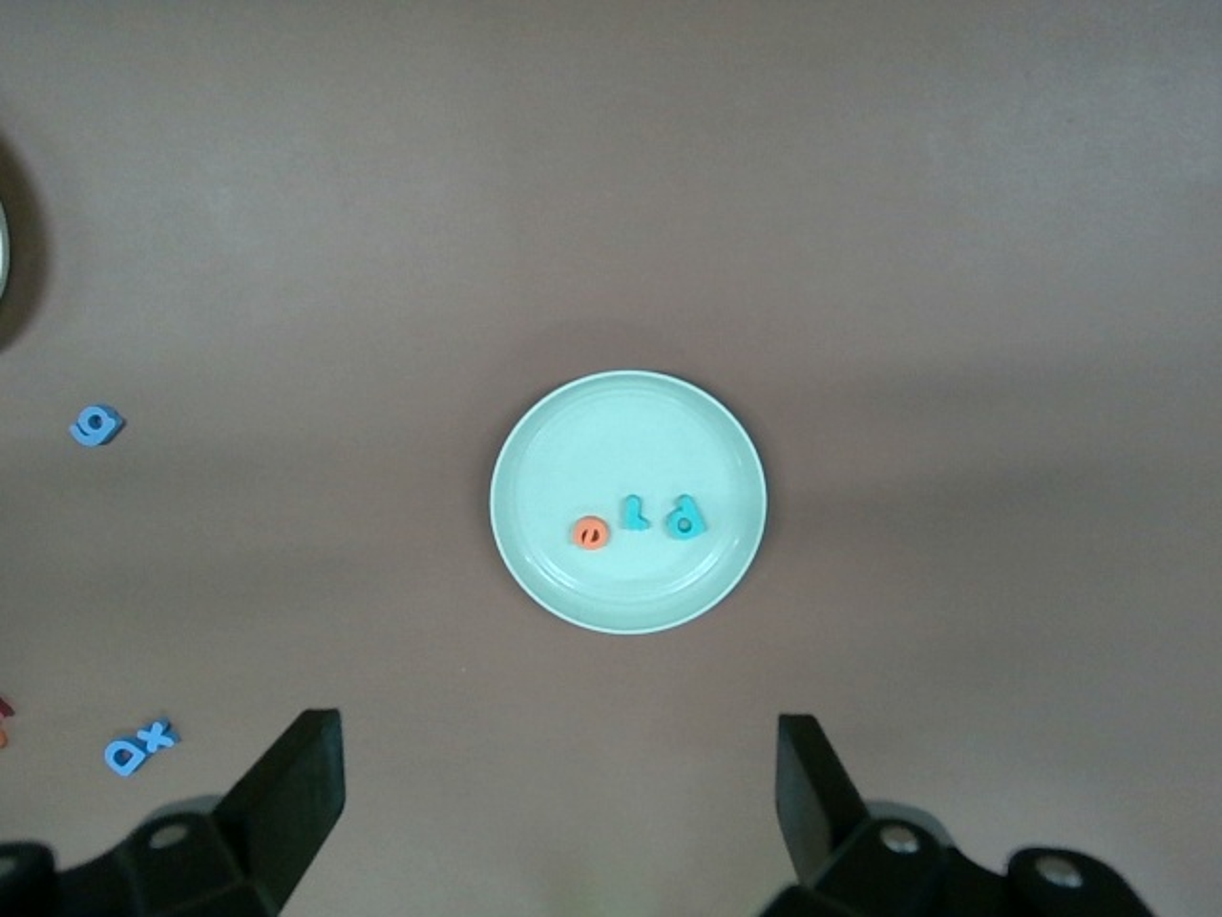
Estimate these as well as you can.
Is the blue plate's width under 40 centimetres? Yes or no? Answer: Yes
